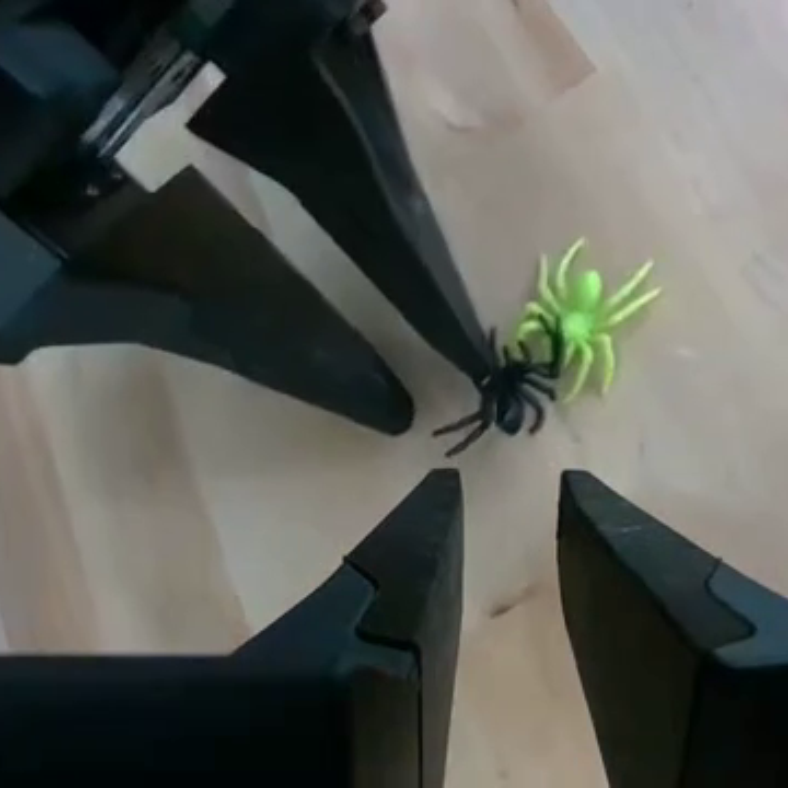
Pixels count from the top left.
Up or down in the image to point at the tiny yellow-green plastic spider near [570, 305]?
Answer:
up
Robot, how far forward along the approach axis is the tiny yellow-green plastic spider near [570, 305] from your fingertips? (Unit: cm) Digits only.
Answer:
5.0
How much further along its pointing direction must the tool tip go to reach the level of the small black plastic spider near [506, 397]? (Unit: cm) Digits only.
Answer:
4.3
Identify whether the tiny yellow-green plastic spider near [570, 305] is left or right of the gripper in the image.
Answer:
right
